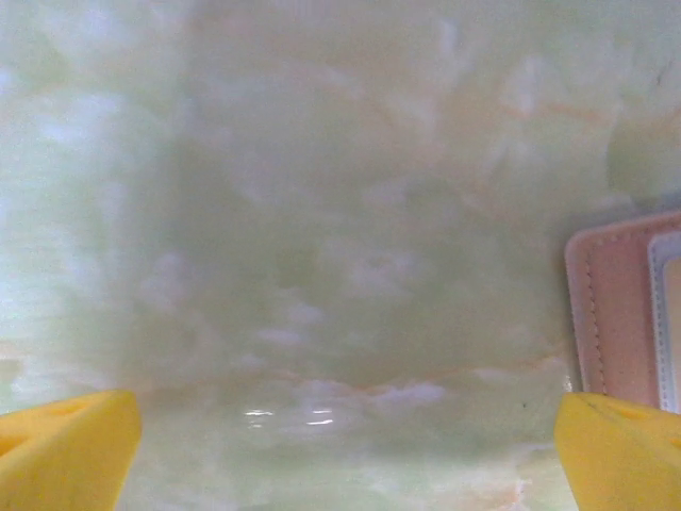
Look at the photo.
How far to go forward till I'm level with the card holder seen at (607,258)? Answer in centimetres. about 1.7 cm
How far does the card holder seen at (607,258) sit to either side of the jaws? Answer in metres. right 0.061 m
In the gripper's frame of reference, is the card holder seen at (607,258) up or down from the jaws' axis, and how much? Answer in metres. up 0.025 m
